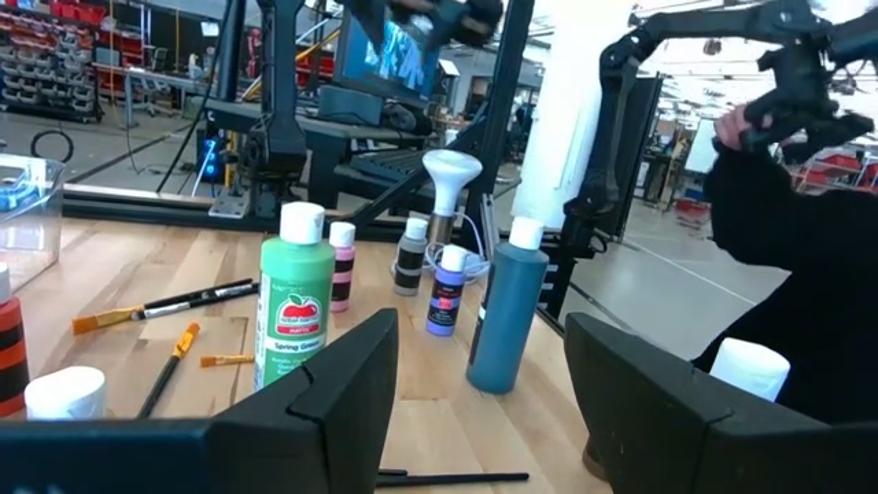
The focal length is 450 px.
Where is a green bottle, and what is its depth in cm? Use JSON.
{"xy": [297, 255], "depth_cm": 29.6}
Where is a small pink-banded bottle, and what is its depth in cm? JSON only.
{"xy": [343, 231], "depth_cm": 49.7}
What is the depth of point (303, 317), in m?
0.301
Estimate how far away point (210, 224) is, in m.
0.655
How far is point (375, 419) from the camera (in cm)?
8.5
